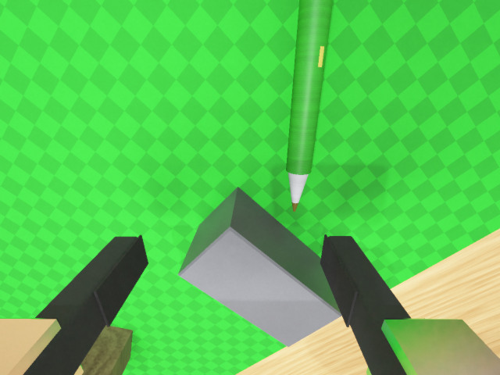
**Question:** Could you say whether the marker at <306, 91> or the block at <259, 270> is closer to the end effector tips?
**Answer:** block

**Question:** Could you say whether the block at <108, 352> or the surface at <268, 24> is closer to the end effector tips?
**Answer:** surface at <268, 24>

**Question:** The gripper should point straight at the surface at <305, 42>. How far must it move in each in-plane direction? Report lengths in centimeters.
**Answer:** 3.5 to the right, then 10.0 up

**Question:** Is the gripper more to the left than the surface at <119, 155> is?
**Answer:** No

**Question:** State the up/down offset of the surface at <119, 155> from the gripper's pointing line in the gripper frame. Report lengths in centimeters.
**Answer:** 4.2 up

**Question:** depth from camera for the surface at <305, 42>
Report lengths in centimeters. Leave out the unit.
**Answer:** 9.9

